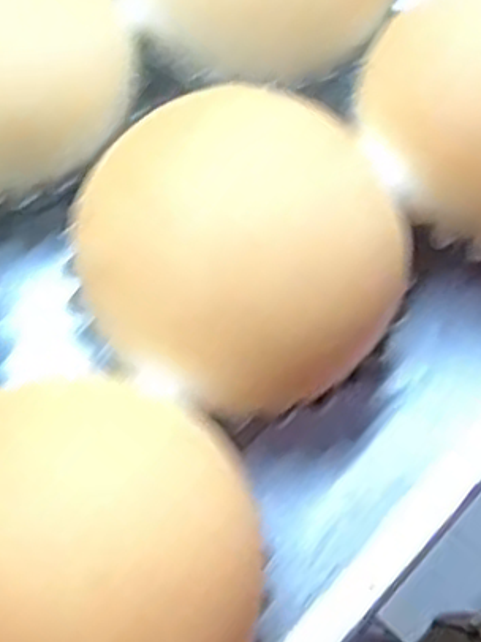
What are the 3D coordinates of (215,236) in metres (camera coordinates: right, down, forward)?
(-0.007, -0.024, 0.269)

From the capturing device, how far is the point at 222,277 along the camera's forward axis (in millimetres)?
265

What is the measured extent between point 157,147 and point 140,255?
0.034m

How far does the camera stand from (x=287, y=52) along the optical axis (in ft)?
1.064

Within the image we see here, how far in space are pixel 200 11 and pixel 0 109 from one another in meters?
0.078

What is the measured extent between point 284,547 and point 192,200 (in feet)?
0.345

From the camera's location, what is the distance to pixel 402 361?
312 millimetres

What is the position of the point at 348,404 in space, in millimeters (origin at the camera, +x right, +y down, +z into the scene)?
(33, 26, 306)

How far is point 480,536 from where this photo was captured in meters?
1.323

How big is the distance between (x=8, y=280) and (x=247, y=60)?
0.110 metres

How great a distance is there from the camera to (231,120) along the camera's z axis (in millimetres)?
287

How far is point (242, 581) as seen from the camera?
246 millimetres

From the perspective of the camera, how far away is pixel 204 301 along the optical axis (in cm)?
26.2

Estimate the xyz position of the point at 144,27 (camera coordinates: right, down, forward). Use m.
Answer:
(-0.032, -0.100, 0.323)

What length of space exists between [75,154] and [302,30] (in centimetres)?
8.9

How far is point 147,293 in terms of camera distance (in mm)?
264

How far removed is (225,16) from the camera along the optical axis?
323mm

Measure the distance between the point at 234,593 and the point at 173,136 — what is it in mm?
128
